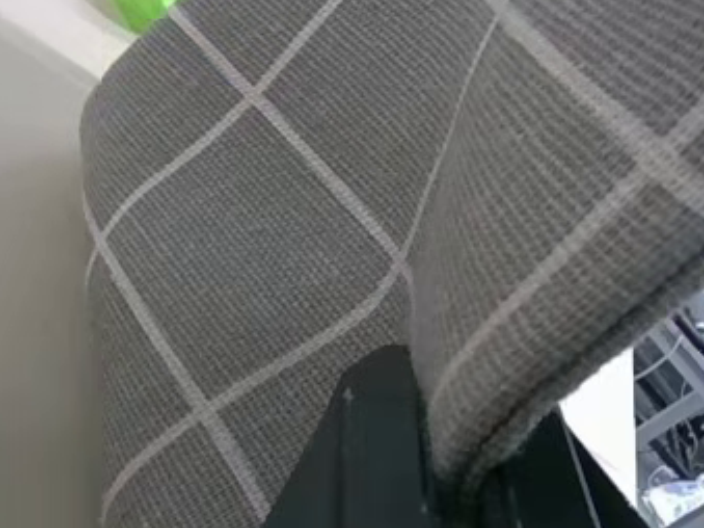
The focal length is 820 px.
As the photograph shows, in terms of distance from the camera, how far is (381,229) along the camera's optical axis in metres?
0.114

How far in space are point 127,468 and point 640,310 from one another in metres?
0.088

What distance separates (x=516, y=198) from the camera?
0.073m

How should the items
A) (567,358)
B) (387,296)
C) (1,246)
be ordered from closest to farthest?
(567,358), (387,296), (1,246)

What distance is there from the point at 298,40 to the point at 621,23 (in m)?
0.075

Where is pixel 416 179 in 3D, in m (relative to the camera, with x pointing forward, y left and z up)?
(0.114, -0.009, 0.011)

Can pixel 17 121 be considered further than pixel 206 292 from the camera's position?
Yes

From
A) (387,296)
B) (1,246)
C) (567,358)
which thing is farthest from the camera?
(1,246)

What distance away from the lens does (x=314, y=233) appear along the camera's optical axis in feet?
0.397

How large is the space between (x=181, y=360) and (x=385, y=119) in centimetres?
4.7

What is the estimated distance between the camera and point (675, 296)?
6.3 centimetres

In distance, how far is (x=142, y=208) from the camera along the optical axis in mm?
148

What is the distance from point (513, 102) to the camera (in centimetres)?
8.0

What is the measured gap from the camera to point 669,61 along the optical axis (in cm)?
6.9

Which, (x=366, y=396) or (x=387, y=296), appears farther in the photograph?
(x=387, y=296)

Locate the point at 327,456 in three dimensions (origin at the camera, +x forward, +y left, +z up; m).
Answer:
(0.065, 0.002, -0.016)

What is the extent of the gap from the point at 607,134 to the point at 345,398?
31mm

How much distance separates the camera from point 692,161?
6.4 cm

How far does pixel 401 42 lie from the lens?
12.6 cm

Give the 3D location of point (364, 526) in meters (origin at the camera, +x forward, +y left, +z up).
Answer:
(0.060, -0.001, -0.020)

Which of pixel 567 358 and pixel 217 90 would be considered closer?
pixel 567 358

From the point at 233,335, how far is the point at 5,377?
0.153 ft

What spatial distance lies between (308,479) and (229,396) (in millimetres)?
53
